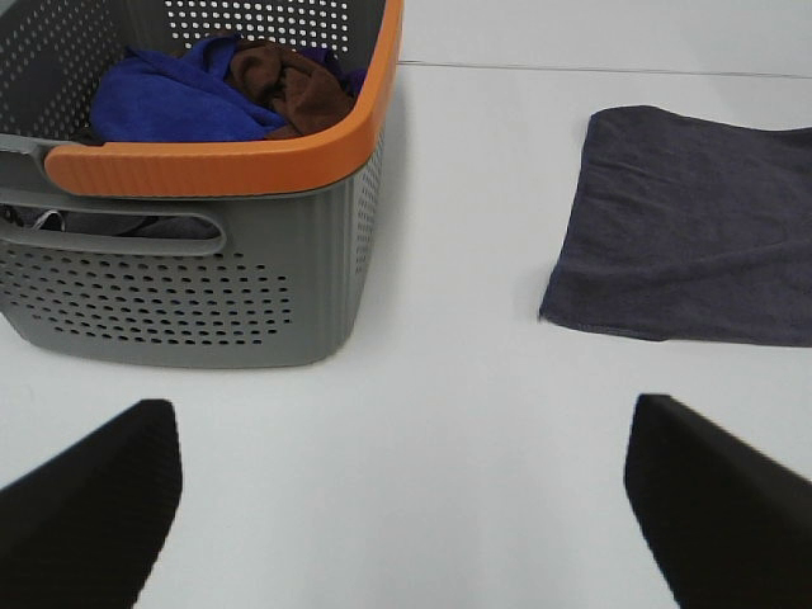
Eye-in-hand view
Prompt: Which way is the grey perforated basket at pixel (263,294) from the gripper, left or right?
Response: Left.

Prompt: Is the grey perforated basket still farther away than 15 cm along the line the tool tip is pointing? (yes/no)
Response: yes

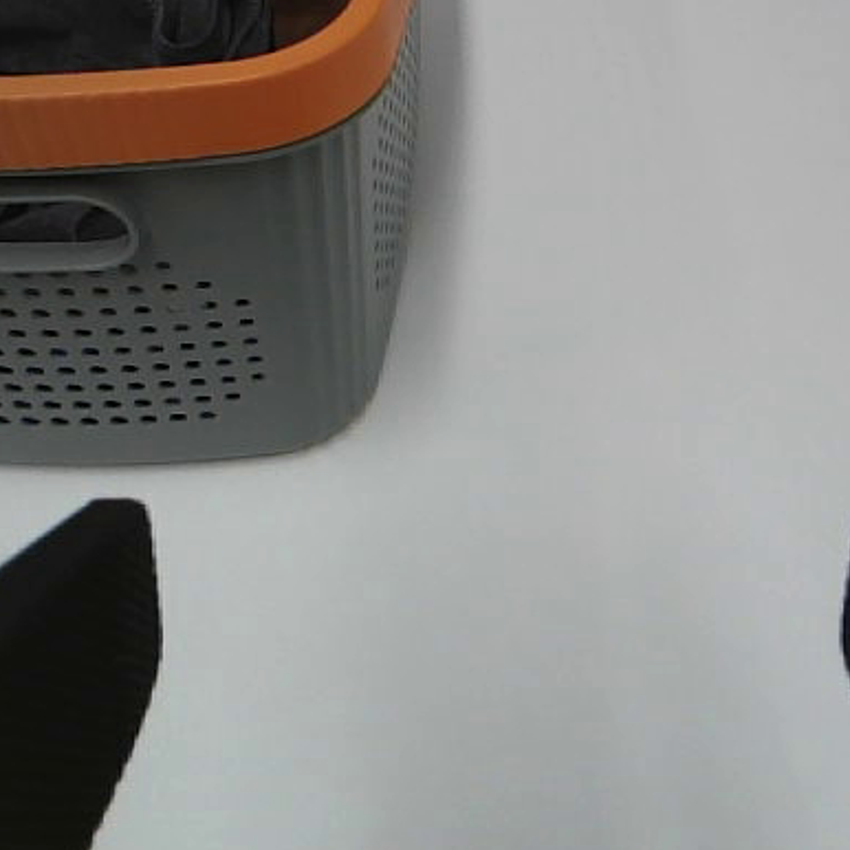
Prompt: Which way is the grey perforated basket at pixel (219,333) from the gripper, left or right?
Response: Left.

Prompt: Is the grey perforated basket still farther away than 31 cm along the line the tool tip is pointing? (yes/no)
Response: no

